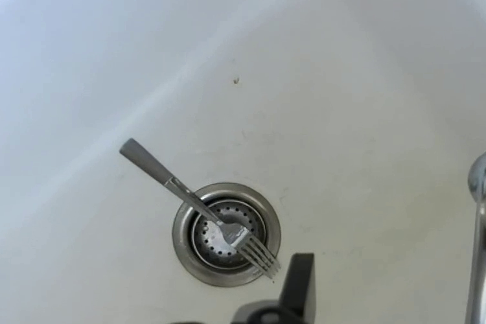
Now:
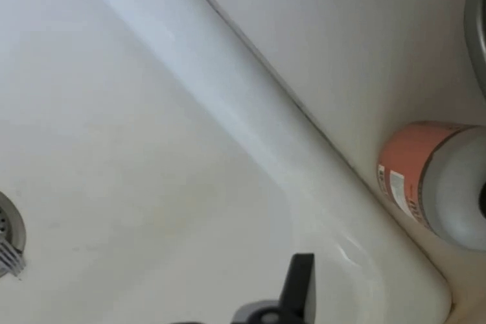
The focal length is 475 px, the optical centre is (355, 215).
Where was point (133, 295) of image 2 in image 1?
[371, 301]
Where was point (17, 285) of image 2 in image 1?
[271, 286]
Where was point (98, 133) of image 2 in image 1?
[352, 145]
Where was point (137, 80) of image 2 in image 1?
[390, 96]
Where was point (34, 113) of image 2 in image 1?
[301, 128]
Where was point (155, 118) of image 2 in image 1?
[403, 130]
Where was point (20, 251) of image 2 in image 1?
[274, 256]
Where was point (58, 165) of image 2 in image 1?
[316, 175]
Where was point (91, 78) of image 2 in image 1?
[352, 95]
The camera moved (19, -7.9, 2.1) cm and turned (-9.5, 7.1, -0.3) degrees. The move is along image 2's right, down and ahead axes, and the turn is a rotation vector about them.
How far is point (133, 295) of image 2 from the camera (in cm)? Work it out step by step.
Same point in image 1: (371, 301)
Lens distortion: small
With the camera's turn undone = (371, 301) rotated by (9.5, -7.1, 0.3) degrees = (312, 221)
Shift in x = 312 - 133 = 179 px
Pixels from centre = 312 - 355 = -43 px
Depth = (focal length × move right - pixels from centre × move ahead) / shift = (475 × 19 - (-43) × 2.1) / 179 = (9025 - (-90.3)) / 179 = 9115.3 / 179 = 50.9 cm
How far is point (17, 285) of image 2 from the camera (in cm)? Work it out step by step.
Same point in image 1: (271, 286)
Lens distortion: small
With the camera's turn undone = (271, 286) rotated by (9.5, -7.1, 0.3) degrees = (210, 207)
Shift in x = 210 - 17 = 193 px
Pixels from centre = 210 - 355 = -145 px
Depth = (focal length × move right - pixels from centre × move ahead) / shift = (475 × 19 - (-145) × 2.1) / 193 = (9025 - (-304.5)) / 193 = 9329.5 / 193 = 48.3 cm
